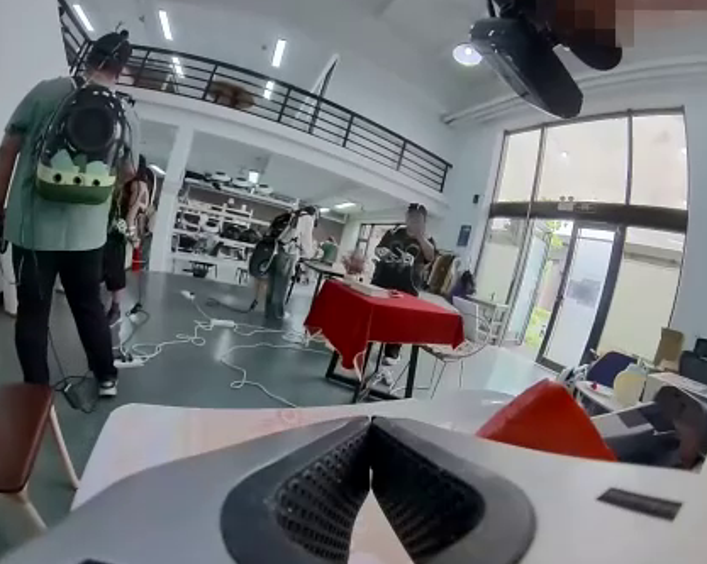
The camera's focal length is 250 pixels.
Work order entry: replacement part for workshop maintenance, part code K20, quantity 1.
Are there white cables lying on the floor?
Yes, white cables are lying across the floor.
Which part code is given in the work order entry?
The part code given in the work order entry is K20.
How much deeper does the red-covered table at pixel <382, 320> sit in the image than the spot at pixel <548, 422>? Answer in a sentence.
I'd say 1.20 metres.
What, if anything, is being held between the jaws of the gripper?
Nothing.
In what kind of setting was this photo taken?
The photo was taken in a large indoor room with white walls and an upper level behind a railing.
How far apart, point to point, are the spot at pixel <548, 422> and the red-covered table at pixel <382, 320>? Answer in a sentence.
It's about 1.21 metres.
